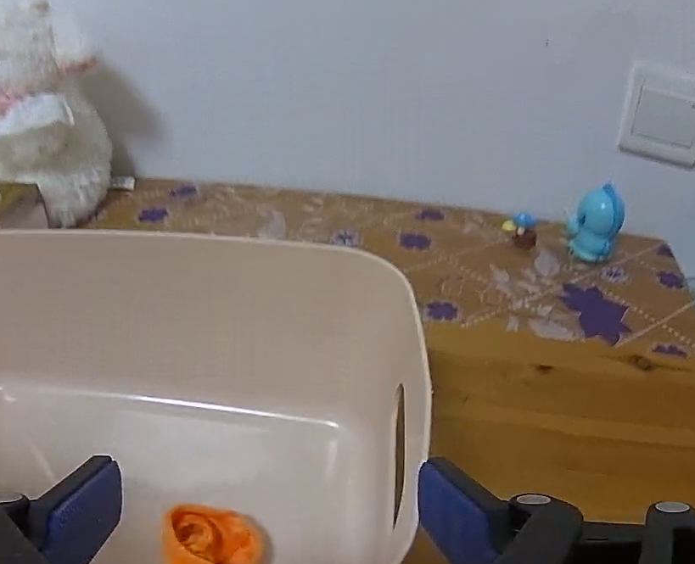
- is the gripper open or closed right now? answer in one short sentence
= the gripper is open, with its two jaws spread apart.
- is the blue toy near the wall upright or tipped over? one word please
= upright
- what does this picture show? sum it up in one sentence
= a gripper is over a beige plastic bin with a crumpled orange item inside, on a wooden surface with a floral covering, a white plush and small toys by the wall.
- Tell me which of the spot at (x=420, y=48) and the orange cloth located at (x=215, y=548) sits nearer to the lens.
= orange cloth located at (x=215, y=548)
- What's the range from the camera to the spot at (x=29, y=464)? Report lengths in inches. Just the number.
= 13
